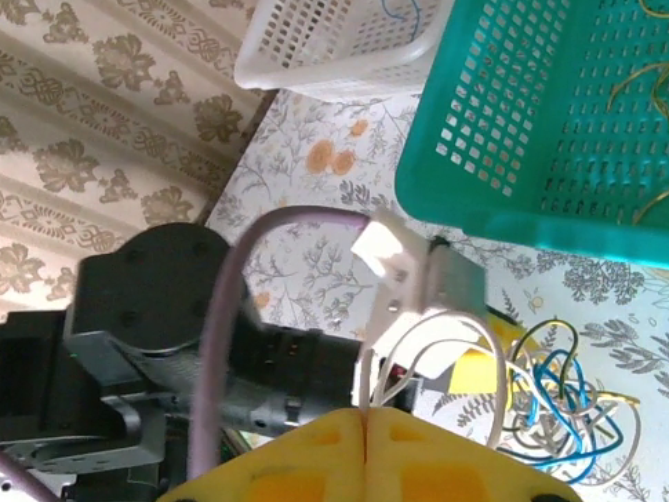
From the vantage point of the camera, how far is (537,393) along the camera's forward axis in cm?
29.3

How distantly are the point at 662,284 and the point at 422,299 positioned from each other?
18.9 centimetres

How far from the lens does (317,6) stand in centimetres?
58.7

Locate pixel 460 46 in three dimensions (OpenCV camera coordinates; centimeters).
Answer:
(8.3, -13.6, 34.9)

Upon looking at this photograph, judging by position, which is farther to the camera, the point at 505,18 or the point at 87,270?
the point at 505,18

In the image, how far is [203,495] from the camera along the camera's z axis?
0.066 metres

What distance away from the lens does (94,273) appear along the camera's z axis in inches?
8.24

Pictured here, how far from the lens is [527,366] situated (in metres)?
0.293

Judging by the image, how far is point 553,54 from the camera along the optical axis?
0.394 m

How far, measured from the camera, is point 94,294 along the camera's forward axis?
204 mm

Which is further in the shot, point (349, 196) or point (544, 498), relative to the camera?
point (349, 196)

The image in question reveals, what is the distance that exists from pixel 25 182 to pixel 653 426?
652mm

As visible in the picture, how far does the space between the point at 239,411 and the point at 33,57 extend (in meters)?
0.521

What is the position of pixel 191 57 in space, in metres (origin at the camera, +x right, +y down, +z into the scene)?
(-0.181, -0.245, 0.677)

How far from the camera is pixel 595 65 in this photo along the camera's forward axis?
38.1 centimetres

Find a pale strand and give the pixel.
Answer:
[443,339]

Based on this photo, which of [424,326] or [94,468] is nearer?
[424,326]

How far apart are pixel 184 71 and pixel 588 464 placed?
0.613 metres
